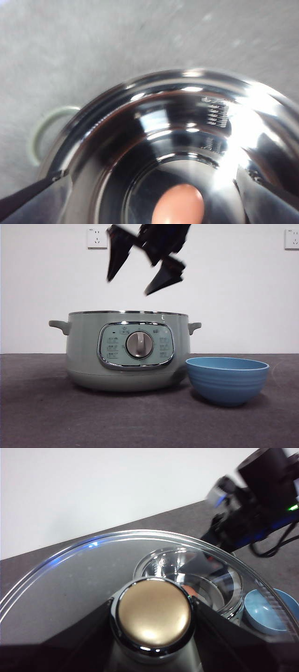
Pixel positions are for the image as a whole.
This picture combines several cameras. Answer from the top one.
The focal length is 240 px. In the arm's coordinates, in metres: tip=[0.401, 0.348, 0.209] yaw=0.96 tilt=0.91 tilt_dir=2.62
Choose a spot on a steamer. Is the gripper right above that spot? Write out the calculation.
Steamer: at (216, 123)
Spot straight below the gripper: (166, 212)
Offset right in the image ≈ 0.053 m
Offset up in the image ≈ 0.086 m
Image right, in the arm's axes = (cos(yaw), sin(yaw)) = (cos(0.96), sin(0.96)) = (0.574, 0.819)
Image up, in the arm's axes = (-sin(yaw), cos(yaw)) = (-0.819, 0.574)
Move = offset right * image right + offset up * image up = 0.053 * (0.574, 0.819) + 0.086 * (-0.819, 0.574) = (-0.040, 0.093) m
Target = tip + move = (0.401, 0.348) + (-0.040, 0.093) = (0.361, 0.441) m
Length of the move = sqrt((-0.040)^2 + 0.093^2) = 0.101 m
Lined up (within 0.02 m)? 0.101 >= 0.02, so no
